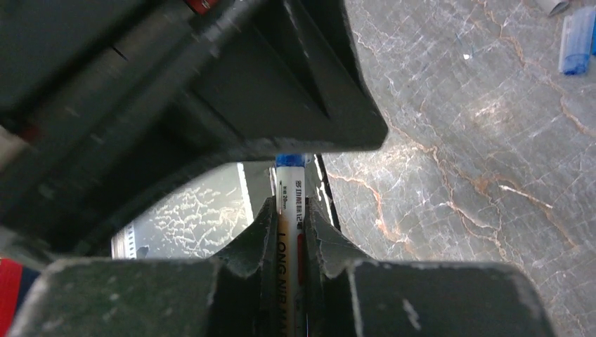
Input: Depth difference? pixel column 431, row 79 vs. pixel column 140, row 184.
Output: 0.203 m
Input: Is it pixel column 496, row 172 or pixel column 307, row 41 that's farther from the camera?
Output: Pixel column 496, row 172
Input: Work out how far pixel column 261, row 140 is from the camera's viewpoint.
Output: 0.080 m
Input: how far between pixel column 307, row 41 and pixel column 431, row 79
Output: 0.209 m
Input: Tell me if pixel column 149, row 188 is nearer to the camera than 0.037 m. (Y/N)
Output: N
